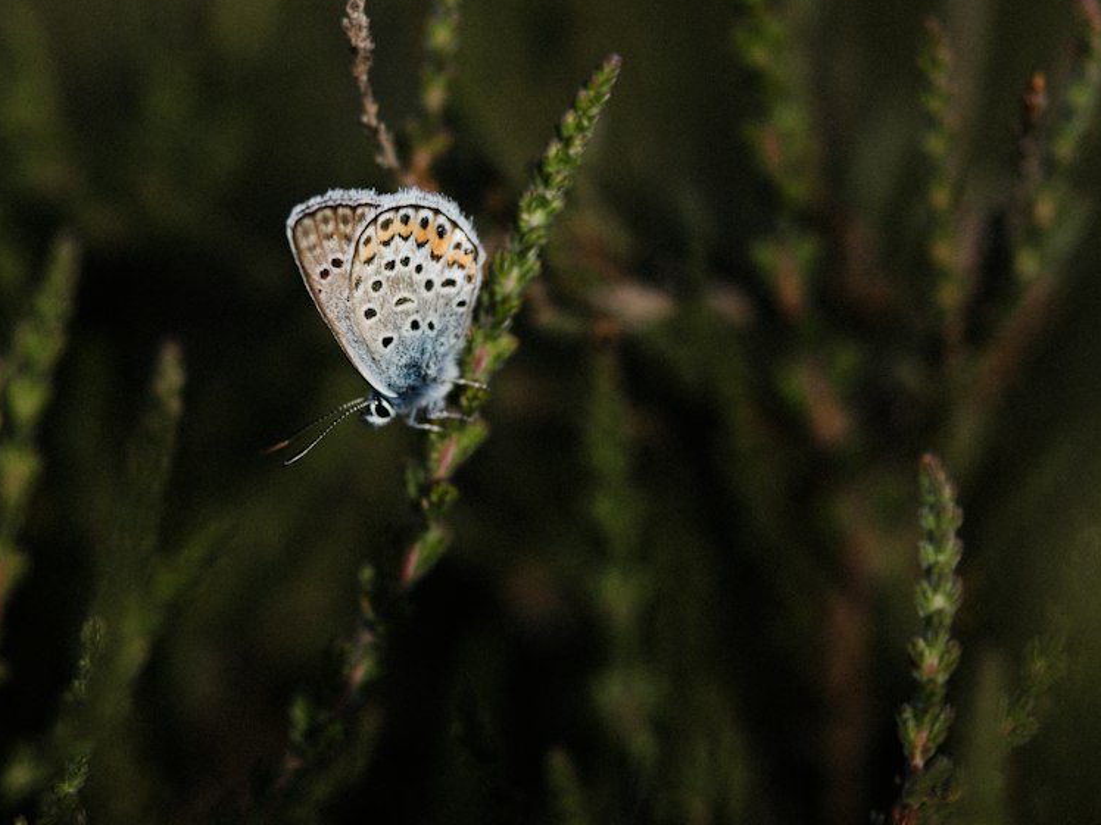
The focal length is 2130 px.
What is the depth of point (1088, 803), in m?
0.12
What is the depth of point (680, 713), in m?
0.14
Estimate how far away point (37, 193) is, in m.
0.18
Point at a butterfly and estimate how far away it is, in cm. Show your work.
Pixel: (392, 291)
Opposite edges: (362, 190), (430, 427)
Size in pixels = √((430 - 362)² + (427 - 190)²) = 247 px
Physical size ≈ 1.8 cm
Depth = focal length × physical size / size in pixels = 2130 × 1.8 / 247 = 15.5 cm
